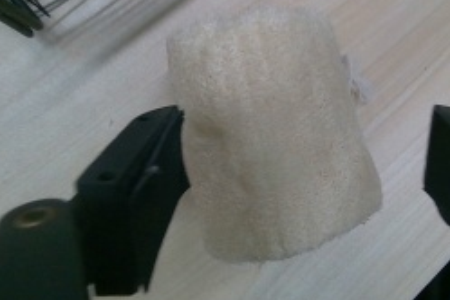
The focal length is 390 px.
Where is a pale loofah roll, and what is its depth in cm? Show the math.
Location: (279, 165)
Edges: (241, 17), (302, 249)
Apparent span = √((302 − 241)² + (249 − 17)²) = 240 px
True span ≈ 7.0 cm
Distance from the camera = focal length × true span / apparent span = 390 × 7.0 / 240 = 11.4 cm
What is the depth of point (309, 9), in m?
0.18
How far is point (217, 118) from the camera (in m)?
0.12
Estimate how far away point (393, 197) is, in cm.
19.8
